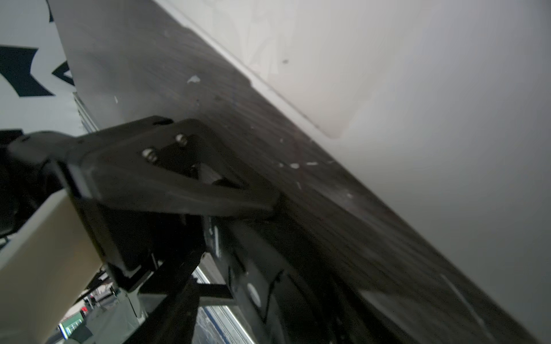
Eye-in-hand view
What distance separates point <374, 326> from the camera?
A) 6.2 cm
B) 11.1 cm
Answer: A)
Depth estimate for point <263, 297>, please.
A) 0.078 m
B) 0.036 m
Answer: A)
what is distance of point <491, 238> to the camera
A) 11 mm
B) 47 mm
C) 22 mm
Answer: B)
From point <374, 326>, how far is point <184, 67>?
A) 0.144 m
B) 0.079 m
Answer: A)
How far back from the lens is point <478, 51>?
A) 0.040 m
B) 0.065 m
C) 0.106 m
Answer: A)
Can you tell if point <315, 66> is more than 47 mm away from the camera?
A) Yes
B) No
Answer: A)
